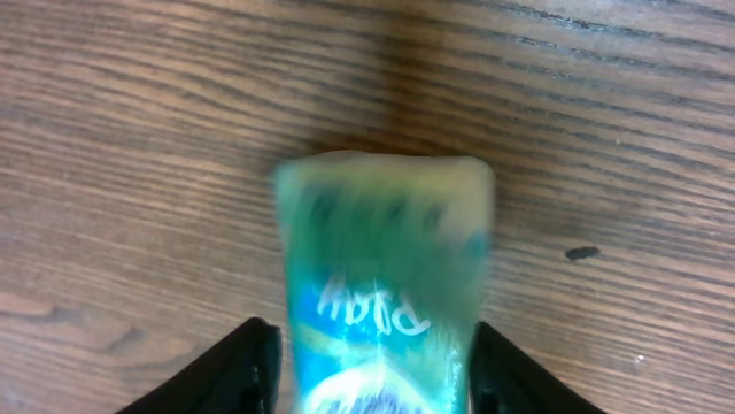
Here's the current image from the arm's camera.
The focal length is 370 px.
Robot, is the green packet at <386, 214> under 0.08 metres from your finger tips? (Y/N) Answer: Y
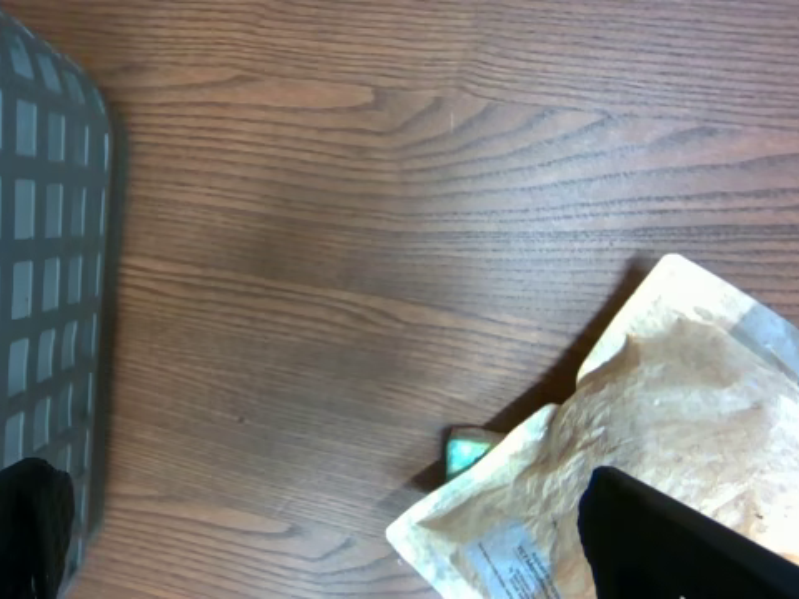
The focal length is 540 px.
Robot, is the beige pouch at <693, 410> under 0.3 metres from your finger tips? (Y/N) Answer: Y
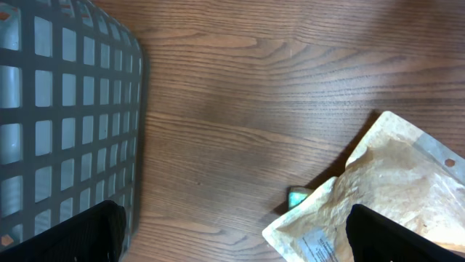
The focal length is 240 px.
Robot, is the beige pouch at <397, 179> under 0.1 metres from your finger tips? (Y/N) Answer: N
